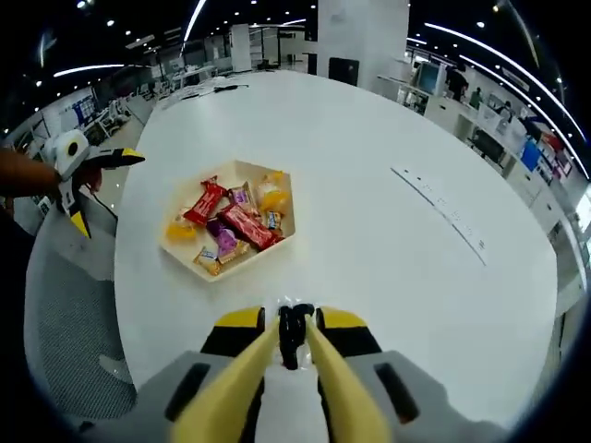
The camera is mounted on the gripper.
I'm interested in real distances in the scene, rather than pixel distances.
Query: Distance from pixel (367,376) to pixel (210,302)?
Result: about 8.3 in
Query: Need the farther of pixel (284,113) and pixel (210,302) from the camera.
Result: pixel (284,113)
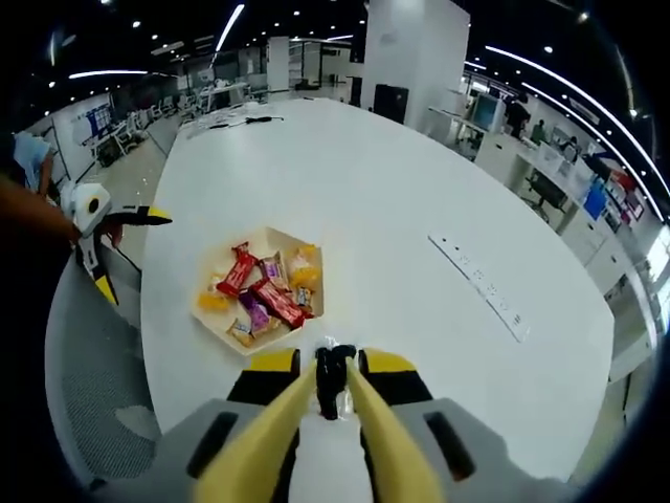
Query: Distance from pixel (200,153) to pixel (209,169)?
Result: about 8.2 in
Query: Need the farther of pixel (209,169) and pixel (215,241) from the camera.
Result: pixel (209,169)
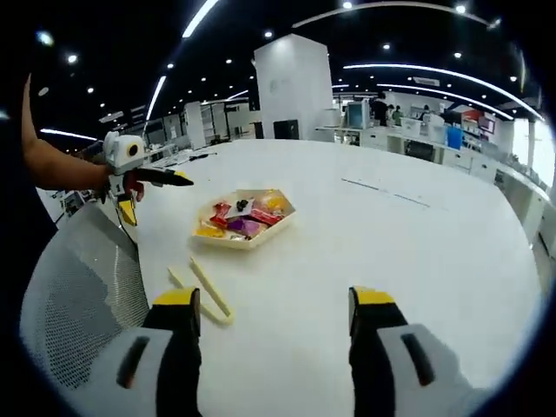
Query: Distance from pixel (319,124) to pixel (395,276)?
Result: about 128.6 in
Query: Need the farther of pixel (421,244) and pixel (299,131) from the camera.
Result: pixel (299,131)
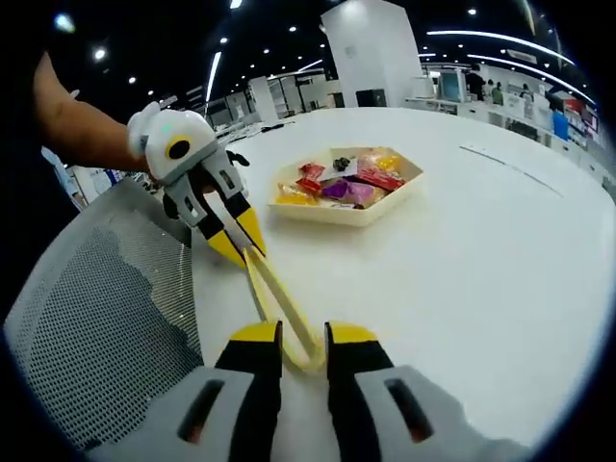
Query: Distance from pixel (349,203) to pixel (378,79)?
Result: about 118.0 in
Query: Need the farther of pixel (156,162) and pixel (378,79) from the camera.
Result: pixel (378,79)
